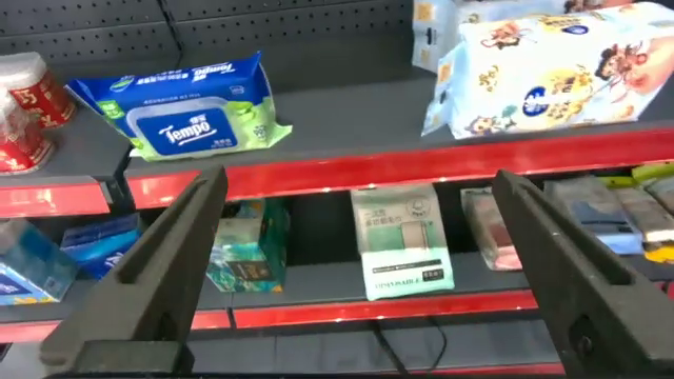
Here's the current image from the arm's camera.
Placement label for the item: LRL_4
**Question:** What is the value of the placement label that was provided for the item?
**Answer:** LRL_4

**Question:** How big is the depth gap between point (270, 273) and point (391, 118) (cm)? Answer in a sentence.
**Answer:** Behind point (391, 118), at a greater camera distance, sits point (270, 273), by 21.6 cm.

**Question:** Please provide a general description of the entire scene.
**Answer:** The photo shows dark store shelves with red front edges, stocked with packaged goods such as soft packs, boxes and red containers. Two dark gripper fingers extend into the view from the bottom, on either side of a white and green package on the lower shelf.

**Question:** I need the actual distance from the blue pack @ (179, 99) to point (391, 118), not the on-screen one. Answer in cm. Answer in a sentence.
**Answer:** Between the blue pack @ (179, 99) and point (391, 118), the distance is 23.9 cm.

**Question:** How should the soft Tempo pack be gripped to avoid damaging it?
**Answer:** Gently, by its sides, without crushing it.

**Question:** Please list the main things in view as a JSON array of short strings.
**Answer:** ["blue and green Tempo pack", "white pack with cartoon pictures", "red containers with white lids", "white and green package", "teal box", "dark shelves with red edges", "black cable", "gripper fingers"]

